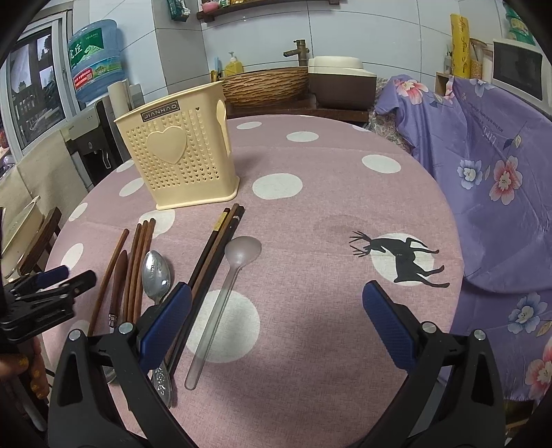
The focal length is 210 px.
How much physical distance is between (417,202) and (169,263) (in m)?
0.32

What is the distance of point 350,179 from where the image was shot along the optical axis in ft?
0.96

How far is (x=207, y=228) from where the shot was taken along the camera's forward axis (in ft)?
0.81

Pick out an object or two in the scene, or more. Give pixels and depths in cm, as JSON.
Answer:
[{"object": "holder", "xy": [179, 155], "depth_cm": 23.3}]

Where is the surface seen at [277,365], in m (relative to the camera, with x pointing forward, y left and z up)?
(0.129, -0.001, -0.104)

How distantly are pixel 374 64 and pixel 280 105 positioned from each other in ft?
2.06

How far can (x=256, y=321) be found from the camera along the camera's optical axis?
0.16 m

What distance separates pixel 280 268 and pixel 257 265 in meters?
0.02

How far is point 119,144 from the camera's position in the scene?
0.66 meters

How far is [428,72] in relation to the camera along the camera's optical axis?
2.254 feet

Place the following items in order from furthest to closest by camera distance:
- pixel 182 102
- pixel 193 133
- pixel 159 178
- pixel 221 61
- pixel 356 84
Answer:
pixel 221 61, pixel 356 84, pixel 159 178, pixel 193 133, pixel 182 102

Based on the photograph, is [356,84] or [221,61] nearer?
[356,84]

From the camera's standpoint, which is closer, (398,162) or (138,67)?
(398,162)

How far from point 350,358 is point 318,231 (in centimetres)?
13.4

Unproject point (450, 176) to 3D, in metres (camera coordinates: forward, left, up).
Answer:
(0.535, -0.597, 0.158)

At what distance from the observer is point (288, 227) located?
23.3cm

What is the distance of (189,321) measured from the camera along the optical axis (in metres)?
0.16

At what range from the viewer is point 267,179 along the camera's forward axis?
31.4 cm
